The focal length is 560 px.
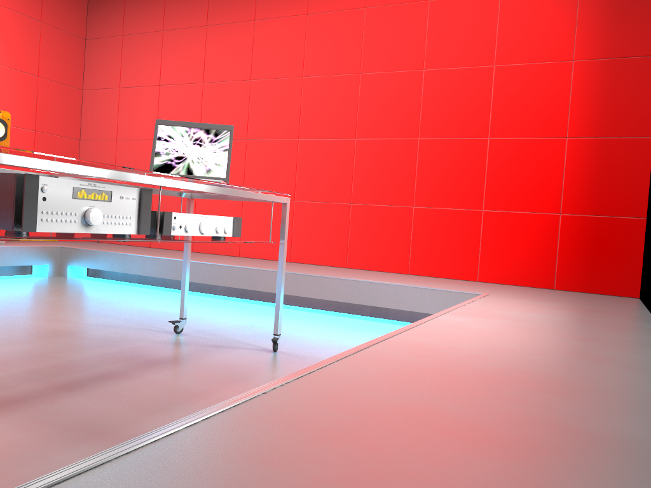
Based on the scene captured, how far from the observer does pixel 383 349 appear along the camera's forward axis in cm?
147

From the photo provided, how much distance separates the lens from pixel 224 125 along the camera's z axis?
8.11ft

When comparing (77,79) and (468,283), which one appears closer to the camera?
(468,283)

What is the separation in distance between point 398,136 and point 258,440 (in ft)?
11.8

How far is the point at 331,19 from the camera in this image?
14.5 feet

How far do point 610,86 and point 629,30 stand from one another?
0.35 m

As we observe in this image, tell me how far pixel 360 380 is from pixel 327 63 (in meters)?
3.70

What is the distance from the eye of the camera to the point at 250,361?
2.26m

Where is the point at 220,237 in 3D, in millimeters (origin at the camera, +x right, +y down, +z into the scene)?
(-405, -23, 2171)

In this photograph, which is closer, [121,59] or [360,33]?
[360,33]

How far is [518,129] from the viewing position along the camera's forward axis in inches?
150

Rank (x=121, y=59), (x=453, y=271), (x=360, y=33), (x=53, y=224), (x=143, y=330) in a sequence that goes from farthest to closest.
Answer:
(x=121, y=59) > (x=360, y=33) > (x=453, y=271) > (x=143, y=330) > (x=53, y=224)

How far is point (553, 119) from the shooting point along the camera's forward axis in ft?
12.2

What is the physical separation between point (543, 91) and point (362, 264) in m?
1.75

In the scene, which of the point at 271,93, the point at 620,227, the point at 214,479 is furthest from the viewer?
the point at 271,93

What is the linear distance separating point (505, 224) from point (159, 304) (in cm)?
235

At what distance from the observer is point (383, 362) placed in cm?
133

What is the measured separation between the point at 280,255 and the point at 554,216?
2.13 metres

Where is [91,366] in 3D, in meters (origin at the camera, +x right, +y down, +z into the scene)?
(-0.84, 0.44, 2.02)

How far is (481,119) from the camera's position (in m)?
3.92

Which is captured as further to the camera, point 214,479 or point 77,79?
point 77,79

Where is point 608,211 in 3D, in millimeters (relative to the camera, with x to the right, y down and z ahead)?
(1797, -208, 3577)

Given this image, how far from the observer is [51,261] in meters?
4.54
